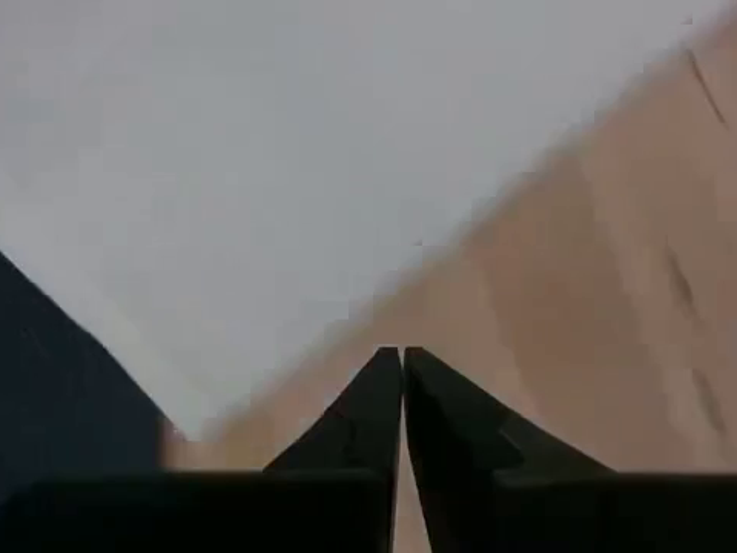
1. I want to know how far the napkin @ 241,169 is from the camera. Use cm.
16.9
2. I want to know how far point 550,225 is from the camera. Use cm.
16.3
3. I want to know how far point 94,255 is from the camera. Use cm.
17.5
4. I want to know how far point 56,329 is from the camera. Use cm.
17.8
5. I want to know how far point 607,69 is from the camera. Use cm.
15.7
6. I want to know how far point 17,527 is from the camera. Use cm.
3.5
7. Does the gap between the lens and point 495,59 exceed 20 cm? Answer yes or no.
No
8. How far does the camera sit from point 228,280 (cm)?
17.2
